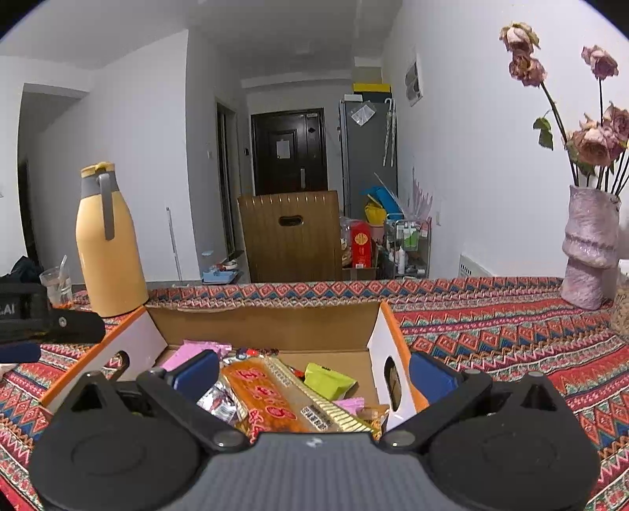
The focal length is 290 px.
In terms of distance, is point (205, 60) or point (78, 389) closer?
point (78, 389)

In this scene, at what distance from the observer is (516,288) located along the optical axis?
1.703 feet

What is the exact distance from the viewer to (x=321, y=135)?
4.283m

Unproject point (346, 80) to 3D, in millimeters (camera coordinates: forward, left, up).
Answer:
(3790, -481, 3204)

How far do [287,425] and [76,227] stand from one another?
57.7cm

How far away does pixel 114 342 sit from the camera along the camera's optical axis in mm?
286

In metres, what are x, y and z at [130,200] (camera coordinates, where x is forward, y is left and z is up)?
(2.487, 1.906, 0.857)

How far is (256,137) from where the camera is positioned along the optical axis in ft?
14.170

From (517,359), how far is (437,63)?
178.0 cm

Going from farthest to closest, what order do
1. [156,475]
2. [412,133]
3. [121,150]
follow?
[121,150], [412,133], [156,475]

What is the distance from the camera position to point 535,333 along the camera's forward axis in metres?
0.357

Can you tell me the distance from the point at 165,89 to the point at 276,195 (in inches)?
88.32

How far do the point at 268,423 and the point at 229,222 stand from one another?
3.689 meters

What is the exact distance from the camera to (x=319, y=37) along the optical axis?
2551mm

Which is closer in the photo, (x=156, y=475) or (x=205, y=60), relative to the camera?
(x=156, y=475)

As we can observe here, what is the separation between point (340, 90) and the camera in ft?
12.926

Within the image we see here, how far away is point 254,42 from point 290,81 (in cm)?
119.9

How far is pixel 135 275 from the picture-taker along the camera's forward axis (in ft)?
1.726

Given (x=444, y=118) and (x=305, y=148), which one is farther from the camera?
(x=305, y=148)

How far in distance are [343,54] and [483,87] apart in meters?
3.105

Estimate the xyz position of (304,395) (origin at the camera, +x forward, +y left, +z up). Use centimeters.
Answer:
(22.6, 0.9, -9.1)

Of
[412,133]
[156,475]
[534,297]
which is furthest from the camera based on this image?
[412,133]

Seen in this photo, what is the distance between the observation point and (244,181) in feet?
13.642
